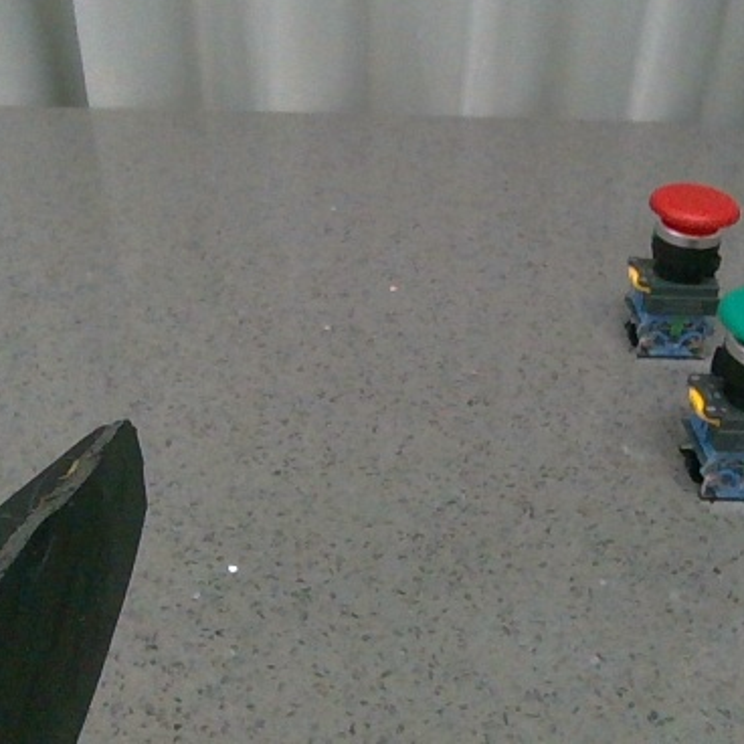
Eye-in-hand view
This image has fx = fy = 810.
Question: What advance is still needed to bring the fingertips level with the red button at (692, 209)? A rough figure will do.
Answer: about 0.23 meters

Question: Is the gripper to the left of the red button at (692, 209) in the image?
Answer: yes

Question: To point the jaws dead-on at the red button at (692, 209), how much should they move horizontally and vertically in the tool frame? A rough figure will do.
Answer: right 0.13 meters, then down 0.08 meters

